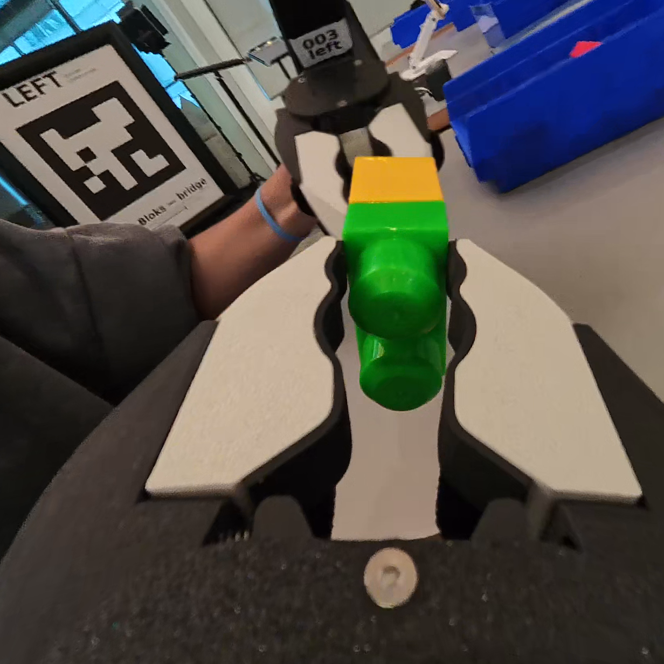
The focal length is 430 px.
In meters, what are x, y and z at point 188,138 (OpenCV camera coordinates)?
(-0.226, -0.319, 0.713)

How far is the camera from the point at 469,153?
47.0 cm

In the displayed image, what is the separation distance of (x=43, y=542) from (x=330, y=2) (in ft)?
0.932

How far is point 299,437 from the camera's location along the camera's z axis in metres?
0.073

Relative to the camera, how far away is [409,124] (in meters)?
0.252

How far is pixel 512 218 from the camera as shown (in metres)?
0.417

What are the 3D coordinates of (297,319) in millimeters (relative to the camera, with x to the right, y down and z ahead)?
(-6, -3, 96)

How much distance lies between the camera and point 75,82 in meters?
0.633

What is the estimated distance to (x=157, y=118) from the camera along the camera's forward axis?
688 millimetres

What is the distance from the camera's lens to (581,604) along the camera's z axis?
48 millimetres

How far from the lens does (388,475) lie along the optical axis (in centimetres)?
29.4

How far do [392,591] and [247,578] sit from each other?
0.017 meters

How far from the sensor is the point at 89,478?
0.238ft

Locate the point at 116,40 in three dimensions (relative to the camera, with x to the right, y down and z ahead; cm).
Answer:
(-30.9, -43.1, 64.1)

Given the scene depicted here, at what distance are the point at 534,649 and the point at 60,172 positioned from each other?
2.521 feet
